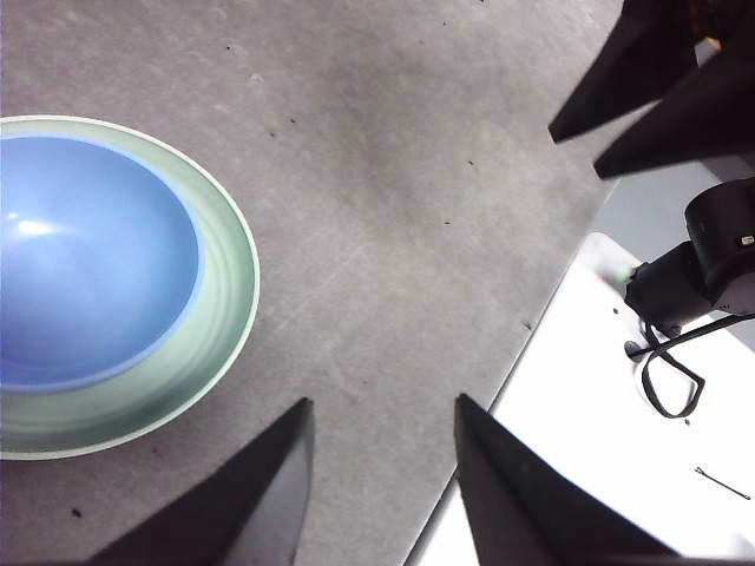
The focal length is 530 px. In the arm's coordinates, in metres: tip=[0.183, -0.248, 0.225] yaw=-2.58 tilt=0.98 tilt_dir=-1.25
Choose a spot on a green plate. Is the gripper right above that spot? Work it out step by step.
Green plate: pixel (103, 415)
Going straight down, the gripper lands at: (257, 540)
Offset right in the image ≈ -0.085 m
Offset up in the image ≈ 0.050 m
Image right, in the arm's axes = (cos(yaw), sin(yaw)) = (cos(-2.58), sin(-2.58)) = (-0.846, -0.533)
Image up, in the arm's axes = (-sin(yaw), cos(yaw)) = (0.533, -0.846)
Move = offset right × image right + offset up × image up = -0.085 × (-0.846, -0.533) + 0.050 × (0.533, -0.846) = (0.099, 0.003) m
New position = tip + move = (0.183, -0.248) + (0.099, 0.003) = (0.282, -0.245) m
Length of the move = √(0.099² + 0.003²) = 0.099 m
Lined up (within 0.02 m)? 0.099 ≥ 0.02, so no
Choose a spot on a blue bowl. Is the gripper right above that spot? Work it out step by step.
Blue bowl: pixel (100, 244)
Going straight down, the gripper lands at: (257, 540)
Offset right in the image ≈ -0.114 m
Offset up in the image ≈ 0.152 m
Image right, in the arm's axes = (cos(yaw), sin(yaw)) = (cos(-2.58), sin(-2.58)) = (-0.846, -0.533)
Image up, in the arm's axes = (-sin(yaw), cos(yaw)) = (0.533, -0.846)
Move = offset right × image right + offset up × image up = -0.114 × (-0.846, -0.533) + 0.152 × (0.533, -0.846) = (0.177, -0.068) m
New position = tip + move = (0.183, -0.248) + (0.177, -0.068) = (0.360, -0.316) m
Length of the move = √(0.177² + (-0.068)²) = 0.190 m
Lined up (within 0.02 m)? 0.190 ≥ 0.02, so no
